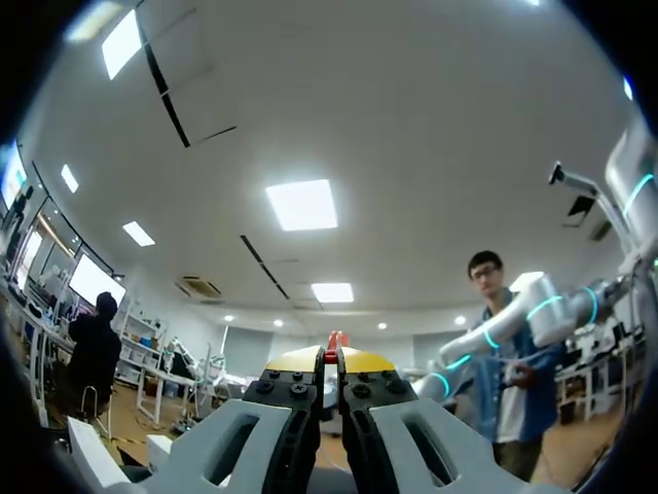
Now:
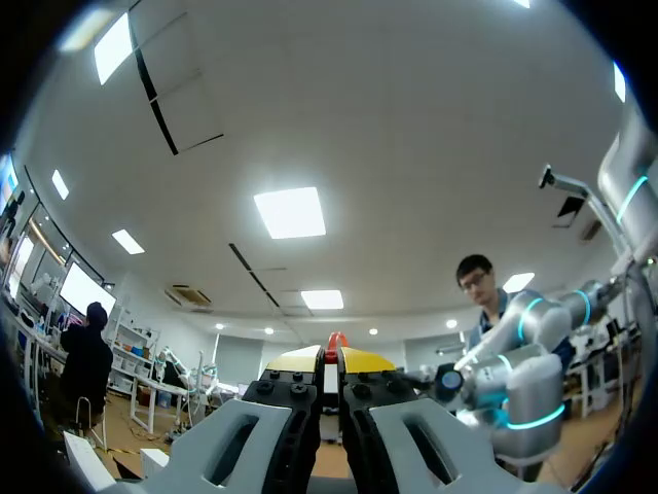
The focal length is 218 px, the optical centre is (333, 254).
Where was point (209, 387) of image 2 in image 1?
[216, 378]
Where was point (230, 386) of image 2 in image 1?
[238, 378]
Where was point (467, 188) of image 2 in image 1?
[478, 184]
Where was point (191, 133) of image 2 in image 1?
[204, 126]
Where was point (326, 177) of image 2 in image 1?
[338, 170]
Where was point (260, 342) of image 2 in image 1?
[270, 334]
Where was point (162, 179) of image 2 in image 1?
[174, 171]
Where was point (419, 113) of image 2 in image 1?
[431, 108]
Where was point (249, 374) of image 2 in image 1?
[257, 365]
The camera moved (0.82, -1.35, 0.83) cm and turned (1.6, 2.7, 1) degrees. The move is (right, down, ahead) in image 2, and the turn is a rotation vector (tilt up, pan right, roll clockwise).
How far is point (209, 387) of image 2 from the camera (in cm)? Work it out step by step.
Same point in image 1: (216, 378)
Lens distortion: too large to triangulate
Estimated depth ≈ 235.5 cm
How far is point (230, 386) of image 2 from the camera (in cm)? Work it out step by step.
Same point in image 1: (238, 378)
Lens distortion: too large to triangulate
Estimated depth ≈ 455.9 cm
